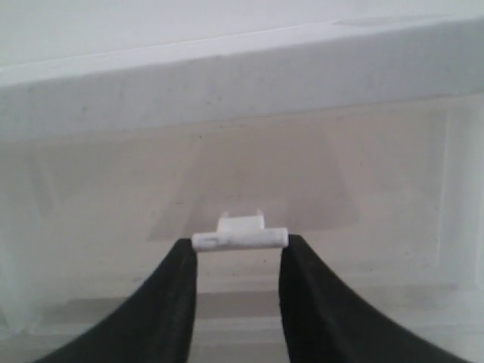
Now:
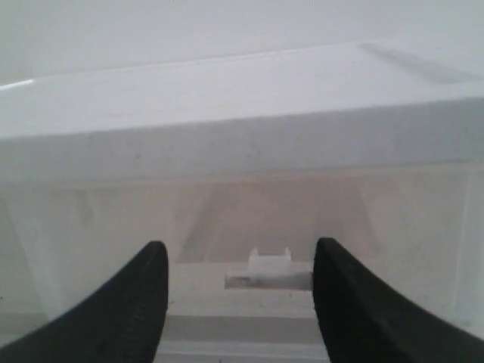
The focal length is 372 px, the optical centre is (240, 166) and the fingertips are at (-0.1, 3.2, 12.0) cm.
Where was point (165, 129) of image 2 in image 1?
[112, 75]
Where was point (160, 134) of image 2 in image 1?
[107, 82]
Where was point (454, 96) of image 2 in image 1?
[432, 23]
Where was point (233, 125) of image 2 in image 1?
[188, 66]
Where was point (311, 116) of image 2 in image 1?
[275, 53]
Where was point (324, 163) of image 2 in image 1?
[292, 108]
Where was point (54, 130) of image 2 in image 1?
out of view
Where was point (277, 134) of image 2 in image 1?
[239, 75]
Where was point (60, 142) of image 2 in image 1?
out of view
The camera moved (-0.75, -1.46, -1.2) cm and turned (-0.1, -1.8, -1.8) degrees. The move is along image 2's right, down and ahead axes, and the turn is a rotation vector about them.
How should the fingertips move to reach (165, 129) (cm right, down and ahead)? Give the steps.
Match in image 1: (112, 75)
Lens distortion: small
Corrected for the turn = (112, 75) rotated by (0.1, 1.8, 1.8) degrees = (128, 71)
Disparity in y = 71 - 129 = -58 px
Pixels from centre = 71 - 166 = -95 px
Depth = (focal length · move down - pixels from centre · move ahead) / disparity = (372 · (-1.46) - (-95) · (-1.2)) / (-58) = (-543.12 - 114) / (-58) = -657.12 / (-58) = 11.3 cm
Right of the camera = (x - centre x) · depth / focal length = (165 - 240) · 11.3 / 372 = -2.3 cm
Down from the camera = (y - centre y) · depth / focal length = (129 - 166) · 11.3 / 372 = -1.1 cm
From the fingertips = (right, down, depth) - fingertips = (-2.3, -1.1, 11.3) - (-0.1, 3.2, 12.0) = (-2.2, -4.3, -0.7) cm
Between the fingers? no
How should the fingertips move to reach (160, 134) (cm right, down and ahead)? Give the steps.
Match in image 1: (107, 82)
Lens distortion: small
Corrected for the turn = (107, 82) rotated by (0.1, 1.8, 1.8) degrees = (123, 78)
Disparity in y = 78 - 134 = -56 px
Pixels from centre = 78 - 166 = -88 px
Depth = (focal length · move down - pixels from centre · move ahead) / disparity = (372 · (-1.46) - (-88) · (-1.2)) / (-56) = (-543.12 - 105.6) / (-56) = -648.72 / (-56) = 11.6 cm
Right of the camera = (x - centre x) · depth / focal length = (160 - 240) · 11.6 / 372 = -2.5 cm
Down from the camera = (y - centre y) · depth / focal length = (134 - 166) · 11.6 / 372 = -1.0 cm
From the fingertips = (right, down, depth) - fingertips = (-2.5, -1.0, 11.6) - (-0.1, 3.2, 12.0) = (-2.4, -4.2, -0.4) cm
Between the fingers? no
